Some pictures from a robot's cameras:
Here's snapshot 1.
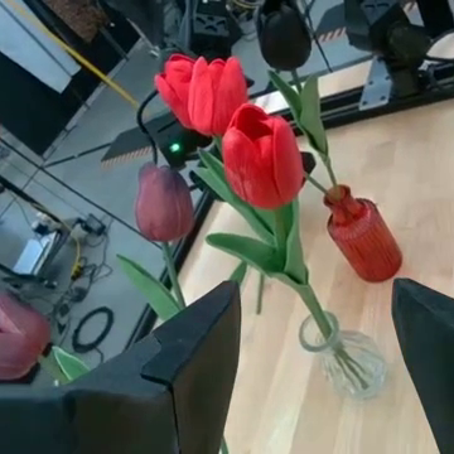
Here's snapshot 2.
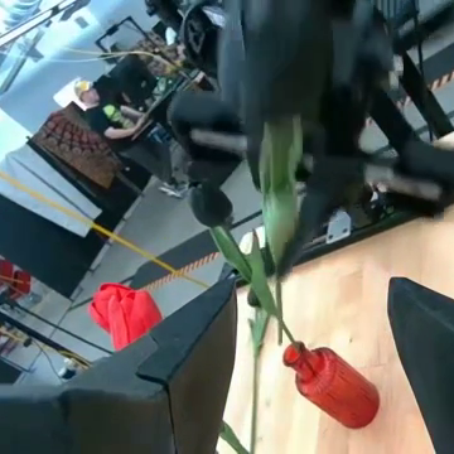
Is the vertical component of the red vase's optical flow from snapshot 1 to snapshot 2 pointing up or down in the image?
down
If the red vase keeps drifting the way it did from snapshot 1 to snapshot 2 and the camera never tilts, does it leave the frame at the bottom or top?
bottom
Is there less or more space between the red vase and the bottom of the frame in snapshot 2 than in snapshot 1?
less
